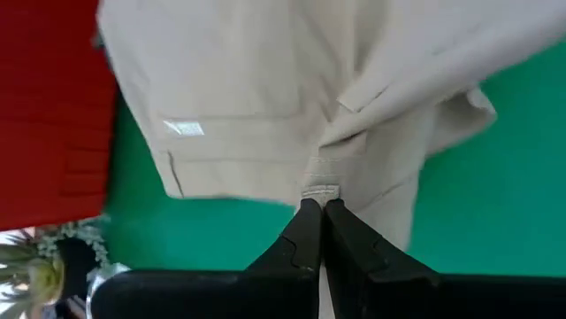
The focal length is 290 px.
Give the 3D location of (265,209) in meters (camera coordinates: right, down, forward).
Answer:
(-0.022, 0.053, 0.324)

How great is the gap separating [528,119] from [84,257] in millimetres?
578

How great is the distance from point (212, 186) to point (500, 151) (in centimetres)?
27.4

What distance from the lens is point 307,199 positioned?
0.333 ft

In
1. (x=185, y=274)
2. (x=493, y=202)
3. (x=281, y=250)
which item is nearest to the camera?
(x=185, y=274)

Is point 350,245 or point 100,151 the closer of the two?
point 350,245

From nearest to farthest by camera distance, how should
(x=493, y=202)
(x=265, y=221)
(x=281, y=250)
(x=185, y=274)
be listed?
(x=185, y=274) < (x=281, y=250) < (x=493, y=202) < (x=265, y=221)

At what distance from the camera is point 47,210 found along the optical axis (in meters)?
0.37

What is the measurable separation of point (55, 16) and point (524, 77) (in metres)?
0.50

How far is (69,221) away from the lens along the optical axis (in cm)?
40.8

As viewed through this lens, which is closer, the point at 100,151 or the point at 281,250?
the point at 281,250

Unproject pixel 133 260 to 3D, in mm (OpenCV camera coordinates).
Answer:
(-232, 148, 432)

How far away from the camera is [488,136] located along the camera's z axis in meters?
0.23

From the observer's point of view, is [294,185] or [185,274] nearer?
[185,274]

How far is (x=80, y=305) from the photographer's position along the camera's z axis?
1.506 feet

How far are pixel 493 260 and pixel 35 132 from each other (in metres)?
0.50

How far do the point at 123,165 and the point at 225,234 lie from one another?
22.3cm

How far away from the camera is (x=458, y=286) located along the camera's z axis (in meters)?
0.03

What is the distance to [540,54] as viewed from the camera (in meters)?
0.21

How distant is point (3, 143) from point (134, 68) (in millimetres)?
178

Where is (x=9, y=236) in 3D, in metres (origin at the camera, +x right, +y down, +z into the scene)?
(-0.397, 0.106, 0.407)

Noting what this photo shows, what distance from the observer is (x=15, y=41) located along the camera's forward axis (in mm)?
319

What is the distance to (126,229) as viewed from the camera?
44.2cm
